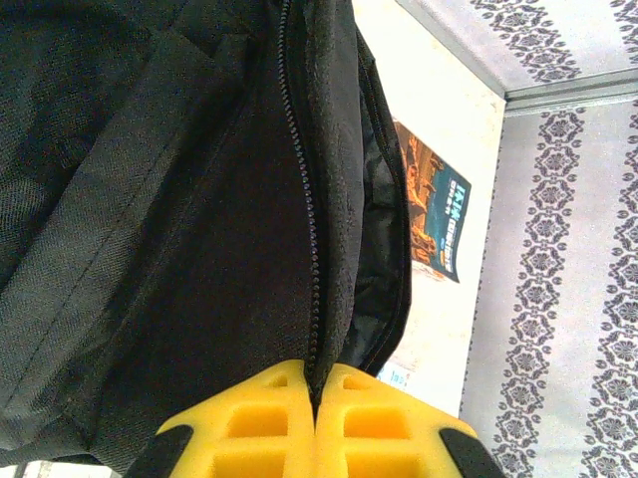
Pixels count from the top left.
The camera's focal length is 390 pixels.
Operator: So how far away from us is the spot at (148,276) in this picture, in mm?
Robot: Its depth is about 200 millimetres.
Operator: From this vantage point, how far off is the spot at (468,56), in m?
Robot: Approximately 0.600 metres.
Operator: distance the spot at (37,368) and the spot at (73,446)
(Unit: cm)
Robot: ~5.0 centimetres
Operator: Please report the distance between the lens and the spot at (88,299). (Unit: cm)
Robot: 18.4 centimetres, roughly.
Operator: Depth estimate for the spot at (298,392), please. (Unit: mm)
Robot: I'd say 75 millimetres.
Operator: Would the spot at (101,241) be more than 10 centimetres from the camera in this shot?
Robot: Yes
